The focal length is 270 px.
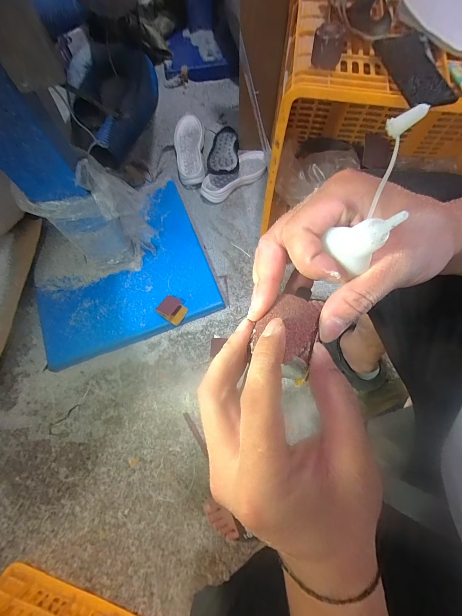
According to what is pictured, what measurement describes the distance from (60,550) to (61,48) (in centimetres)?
162.0

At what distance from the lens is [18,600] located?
0.543 metres

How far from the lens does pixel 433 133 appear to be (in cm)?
85.3

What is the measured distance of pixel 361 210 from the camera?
14.9 centimetres

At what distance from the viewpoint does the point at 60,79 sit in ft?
1.271

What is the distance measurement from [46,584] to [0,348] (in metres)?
0.570

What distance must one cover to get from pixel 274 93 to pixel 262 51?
14.3 cm

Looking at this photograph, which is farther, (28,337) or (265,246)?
(28,337)

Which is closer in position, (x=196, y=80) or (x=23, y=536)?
(x=23, y=536)

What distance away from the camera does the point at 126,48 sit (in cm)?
99.2

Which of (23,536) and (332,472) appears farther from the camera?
(23,536)

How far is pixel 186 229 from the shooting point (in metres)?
0.874

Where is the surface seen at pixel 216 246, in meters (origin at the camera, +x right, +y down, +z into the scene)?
(-0.048, -0.199, 0.879)

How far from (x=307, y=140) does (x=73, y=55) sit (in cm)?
98.1

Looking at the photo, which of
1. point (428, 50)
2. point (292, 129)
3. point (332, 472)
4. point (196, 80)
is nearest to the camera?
point (332, 472)

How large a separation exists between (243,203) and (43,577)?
111.4 centimetres

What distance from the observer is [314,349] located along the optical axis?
157 mm

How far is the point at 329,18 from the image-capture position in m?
0.513

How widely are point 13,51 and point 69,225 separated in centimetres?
31.4

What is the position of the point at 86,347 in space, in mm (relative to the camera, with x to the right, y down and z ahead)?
(-396, 107, 742)

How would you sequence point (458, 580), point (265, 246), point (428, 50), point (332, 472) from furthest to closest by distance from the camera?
1. point (428, 50)
2. point (458, 580)
3. point (265, 246)
4. point (332, 472)

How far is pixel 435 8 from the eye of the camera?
1.674 ft

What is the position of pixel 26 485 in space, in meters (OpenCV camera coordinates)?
(-0.501, 0.437, 0.667)
